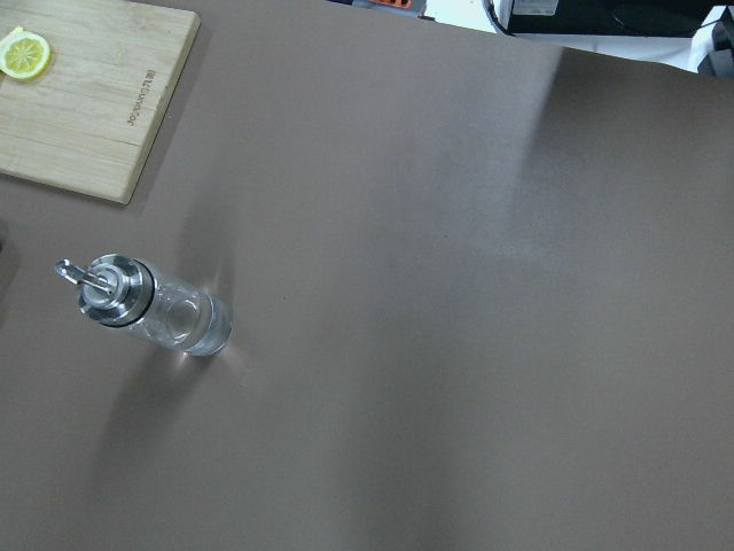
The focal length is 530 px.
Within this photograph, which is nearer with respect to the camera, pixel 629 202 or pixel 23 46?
pixel 629 202

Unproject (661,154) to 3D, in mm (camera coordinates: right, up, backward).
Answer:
(288, 118, -521)

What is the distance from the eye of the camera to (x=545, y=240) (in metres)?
0.516

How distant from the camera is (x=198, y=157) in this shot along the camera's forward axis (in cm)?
58.7

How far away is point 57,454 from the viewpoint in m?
0.526

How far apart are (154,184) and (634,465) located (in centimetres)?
55.3

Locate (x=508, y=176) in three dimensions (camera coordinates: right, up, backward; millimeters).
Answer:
(142, 99, -536)

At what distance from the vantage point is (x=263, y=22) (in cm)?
61.8

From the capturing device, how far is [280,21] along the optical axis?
0.615 m

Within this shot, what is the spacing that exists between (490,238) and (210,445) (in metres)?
0.338

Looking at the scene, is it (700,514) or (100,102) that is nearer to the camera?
(700,514)

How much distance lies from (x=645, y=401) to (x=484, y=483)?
161mm

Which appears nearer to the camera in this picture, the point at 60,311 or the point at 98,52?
the point at 60,311

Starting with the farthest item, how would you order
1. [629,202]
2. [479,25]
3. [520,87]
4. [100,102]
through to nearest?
[479,25] > [100,102] > [520,87] > [629,202]

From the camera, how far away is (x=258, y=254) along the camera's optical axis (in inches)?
21.67

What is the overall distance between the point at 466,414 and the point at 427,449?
0.156 feet

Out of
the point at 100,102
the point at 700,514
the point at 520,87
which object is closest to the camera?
the point at 700,514

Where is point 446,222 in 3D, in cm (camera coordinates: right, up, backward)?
(7.9, 5.2, -53.3)

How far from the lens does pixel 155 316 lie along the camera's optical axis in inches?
15.96

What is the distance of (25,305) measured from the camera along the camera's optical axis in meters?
0.569

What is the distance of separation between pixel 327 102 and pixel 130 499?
1.477 ft

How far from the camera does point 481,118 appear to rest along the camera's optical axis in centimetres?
55.5

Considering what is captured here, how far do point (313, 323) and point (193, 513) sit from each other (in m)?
0.209
